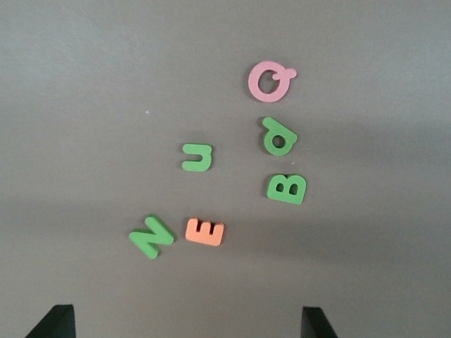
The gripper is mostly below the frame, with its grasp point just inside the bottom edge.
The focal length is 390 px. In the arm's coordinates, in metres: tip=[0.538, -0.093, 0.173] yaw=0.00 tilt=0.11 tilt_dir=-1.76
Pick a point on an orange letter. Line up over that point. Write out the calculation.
Orange letter: pixel (201, 232)
Spot straight below the gripper: (204, 212)
Error right in the image ≈ -0.002 m
Error up in the image ≈ -0.016 m
Image right, in the arm's axes = (cos(yaw), sin(yaw)) = (cos(0.00), sin(0.00)) = (1.000, 0.000)
Image up, in the arm's axes = (-sin(yaw), cos(yaw)) = (0.000, 1.000)
Move = error right · image right + error up · image up = -0.002 · (1.000, 0.000) + (-0.016) · (0.000, 1.000) = (-0.002, -0.016) m
Goal = tip + move = (0.538, -0.093) + (-0.002, -0.016) = (0.536, -0.109) m
Length of the move = √((-0.002)² + (-0.016)²) = 0.016 m
Lined up already (within 0.02 m)? 0.016 < 0.02, so yes
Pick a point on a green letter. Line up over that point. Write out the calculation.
Green letter: pixel (159, 235)
Spot straight below the gripper: (204, 212)
Error right in the image ≈ -0.040 m
Error up in the image ≈ -0.019 m
Image right, in the arm's axes = (cos(yaw), sin(yaw)) = (cos(0.00), sin(0.00)) = (1.000, 0.000)
Image up, in the arm's axes = (-sin(yaw), cos(yaw)) = (0.000, 1.000)
Move = error right · image right + error up · image up = -0.040 · (1.000, 0.000) + (-0.019) · (0.000, 1.000) = (-0.040, -0.019) m
Goal = tip + move = (0.538, -0.093) + (-0.040, -0.019) = (0.498, -0.112) m
Length of the move = √((-0.040)² + (-0.019)²) = 0.044 m
Lined up already (within 0.02 m)? 0.044 ≥ 0.02, so no
